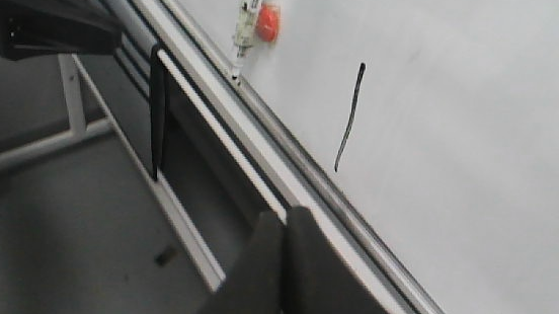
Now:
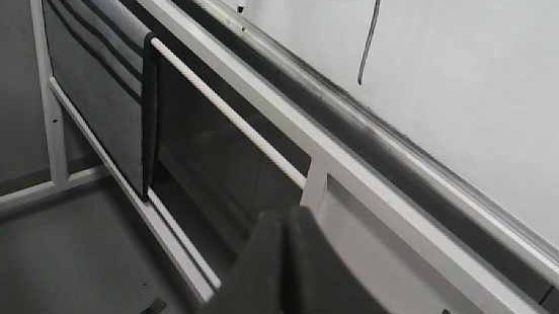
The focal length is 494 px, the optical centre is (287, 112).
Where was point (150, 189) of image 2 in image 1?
[159, 172]
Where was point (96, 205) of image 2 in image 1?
[112, 154]
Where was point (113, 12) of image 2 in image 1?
[122, 15]
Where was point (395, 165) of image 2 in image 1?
[362, 244]
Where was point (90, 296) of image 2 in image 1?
[108, 238]
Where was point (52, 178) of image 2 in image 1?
[71, 128]
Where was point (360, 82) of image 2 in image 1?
[336, 170]
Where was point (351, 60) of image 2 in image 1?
[330, 150]
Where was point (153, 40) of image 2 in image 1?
[159, 52]
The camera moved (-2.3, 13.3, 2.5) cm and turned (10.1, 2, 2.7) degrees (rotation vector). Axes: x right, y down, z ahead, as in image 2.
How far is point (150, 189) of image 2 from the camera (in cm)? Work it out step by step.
Same point in image 1: (159, 172)
Lens distortion: small
Without the rotation = (159, 172) rotated by (-10.1, -2, -2.7) degrees = (140, 271)
Shift in y = 271 − 189 = 82 px
Pixels from centre = 271 − 112 = 159 px
Depth = (focal length × move down − pixels from centre × move ahead) ÷ shift = (494 × 13.3 − 159 × 2.5) ÷ 82 = (6570.2 − 397.5) ÷ 82 = 6172.7 ÷ 82 = 75.3 cm
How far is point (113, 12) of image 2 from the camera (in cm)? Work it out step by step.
Same point in image 1: (122, 15)
Lens distortion: small
Without the rotation = (122, 15) rotated by (-10.1, -2, -2.7) degrees = (103, 111)
Shift in y = 111 − 12 = 99 px
Pixels from centre = 111 − 112 = -1 px
Depth = (focal length × move down − pixels from centre × move ahead) ÷ shift = (494 × 13.3 − (-1) × 2.5) ÷ 99 = (6570.2 − (-2.5)) ÷ 99 = 6572.7 ÷ 99 = 66.4 cm
